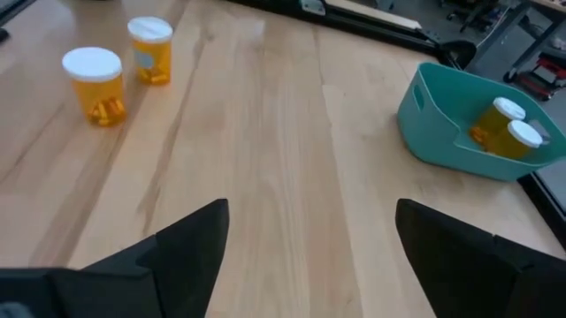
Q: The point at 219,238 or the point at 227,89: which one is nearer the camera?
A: The point at 219,238
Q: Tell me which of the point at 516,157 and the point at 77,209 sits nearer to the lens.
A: The point at 77,209
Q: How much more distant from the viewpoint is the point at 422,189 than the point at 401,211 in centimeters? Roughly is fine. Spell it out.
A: Twenty-six centimetres
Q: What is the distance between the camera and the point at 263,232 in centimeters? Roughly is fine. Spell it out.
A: Twenty-seven centimetres
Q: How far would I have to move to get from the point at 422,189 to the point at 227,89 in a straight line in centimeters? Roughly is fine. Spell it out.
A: Twenty-eight centimetres
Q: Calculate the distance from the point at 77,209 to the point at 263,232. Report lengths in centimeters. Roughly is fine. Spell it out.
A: Sixteen centimetres
